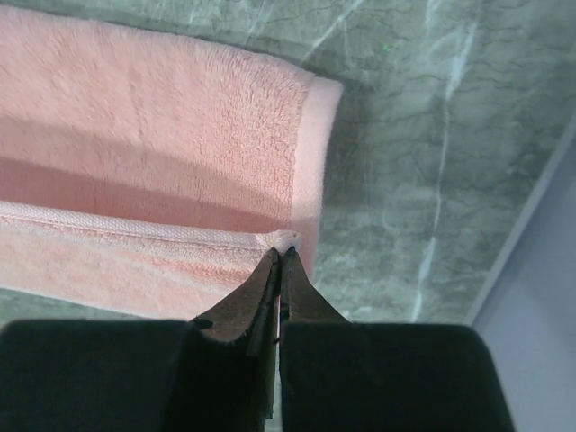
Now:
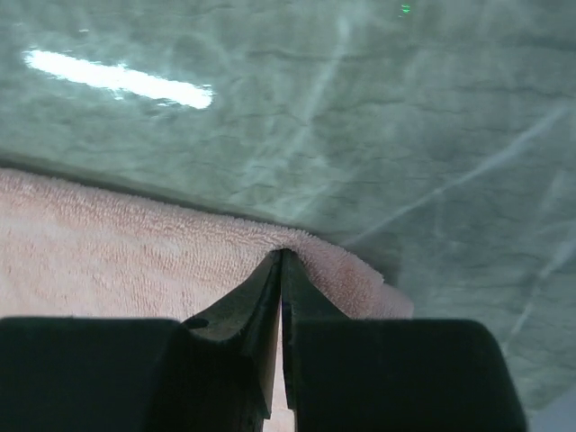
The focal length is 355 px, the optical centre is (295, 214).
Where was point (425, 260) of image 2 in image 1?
[346, 96]
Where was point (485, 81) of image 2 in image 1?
out of view
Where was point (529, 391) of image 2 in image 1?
[474, 246]
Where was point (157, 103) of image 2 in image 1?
out of view
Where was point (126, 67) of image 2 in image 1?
out of view
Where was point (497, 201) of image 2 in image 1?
[389, 21]
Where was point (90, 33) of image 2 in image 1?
out of view
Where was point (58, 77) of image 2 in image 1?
out of view
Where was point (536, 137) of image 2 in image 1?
out of view
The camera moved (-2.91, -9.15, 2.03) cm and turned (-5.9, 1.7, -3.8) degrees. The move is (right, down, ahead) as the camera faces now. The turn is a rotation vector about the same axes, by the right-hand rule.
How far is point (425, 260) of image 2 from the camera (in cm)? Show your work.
In image 1: (346, 96)
Lens distortion: small
Corrected for the turn = (346, 96) rotated by (5.9, -1.7, 3.8) degrees = (346, 58)
Shift in y = 58 - 260 = -202 px
Pixels from centre = 58 - 214 = -156 px
Depth = (focal length * move down - pixels from centre * move ahead) / shift = (355 * (-9.15) - (-156) * 2.03) / (-202) = (-3248.25 - (-316.68)) / (-202) = -2931.57 / (-202) = 14.5 cm
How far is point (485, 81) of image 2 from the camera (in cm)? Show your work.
In image 1: out of view, so can't triangulate
Estimated depth ~ 10.2 cm
